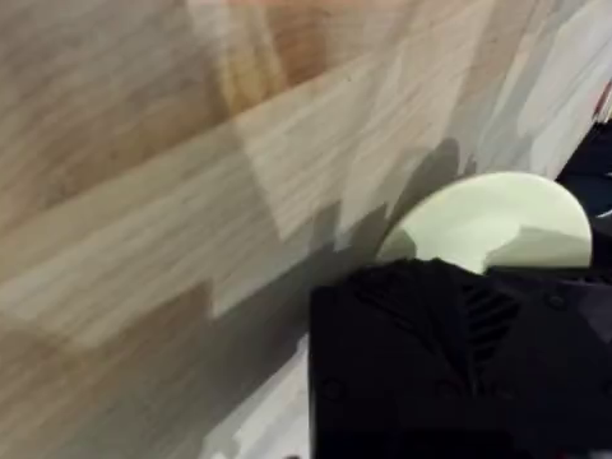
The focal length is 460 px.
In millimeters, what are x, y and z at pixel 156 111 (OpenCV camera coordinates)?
(-26, -21, 81)

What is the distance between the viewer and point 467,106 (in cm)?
22.0

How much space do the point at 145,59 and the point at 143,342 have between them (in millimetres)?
61

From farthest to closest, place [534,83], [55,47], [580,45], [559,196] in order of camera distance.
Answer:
[580,45]
[534,83]
[559,196]
[55,47]

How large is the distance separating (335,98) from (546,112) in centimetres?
35.2

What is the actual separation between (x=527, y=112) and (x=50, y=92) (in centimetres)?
34.4

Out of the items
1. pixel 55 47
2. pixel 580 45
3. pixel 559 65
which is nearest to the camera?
pixel 55 47

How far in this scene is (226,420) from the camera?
15.3 centimetres

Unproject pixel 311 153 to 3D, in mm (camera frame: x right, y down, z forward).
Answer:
(2, -21, 127)

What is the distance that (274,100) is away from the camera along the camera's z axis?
10.5 cm

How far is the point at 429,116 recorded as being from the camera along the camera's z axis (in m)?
0.186

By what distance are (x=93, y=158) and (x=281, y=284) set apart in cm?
8.0

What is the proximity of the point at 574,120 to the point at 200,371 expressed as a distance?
0.637m

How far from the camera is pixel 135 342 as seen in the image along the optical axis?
10.1 cm

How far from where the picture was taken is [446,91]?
7.51 inches

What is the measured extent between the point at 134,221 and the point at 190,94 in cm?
2.6

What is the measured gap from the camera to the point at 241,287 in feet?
0.416

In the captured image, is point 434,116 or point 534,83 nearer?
point 434,116

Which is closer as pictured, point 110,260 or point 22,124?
point 22,124

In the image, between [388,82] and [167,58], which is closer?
[167,58]

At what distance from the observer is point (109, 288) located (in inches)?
3.49

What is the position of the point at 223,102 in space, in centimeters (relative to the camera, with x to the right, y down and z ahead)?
(-1.6, -2.5, 9.3)

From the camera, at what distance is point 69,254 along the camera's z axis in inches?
3.08
